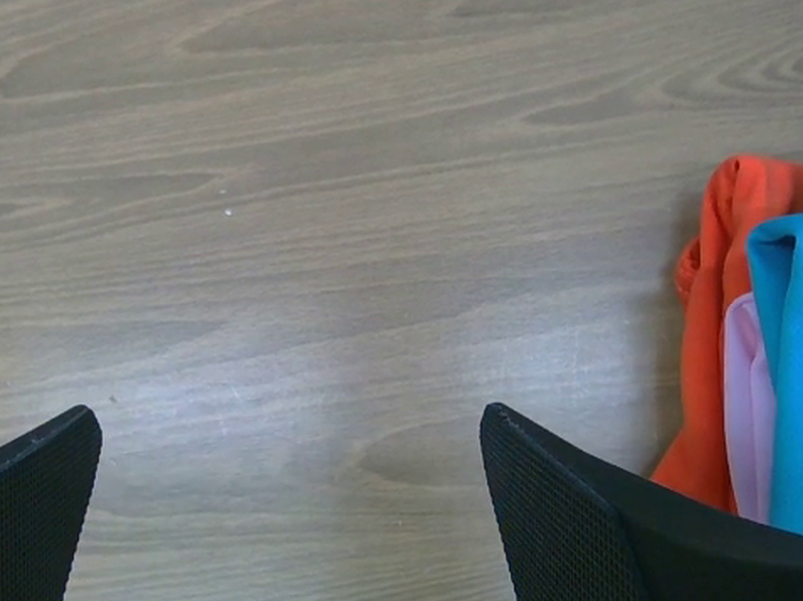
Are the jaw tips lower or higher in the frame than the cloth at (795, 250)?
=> lower
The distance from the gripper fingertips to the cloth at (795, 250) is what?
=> 15 cm
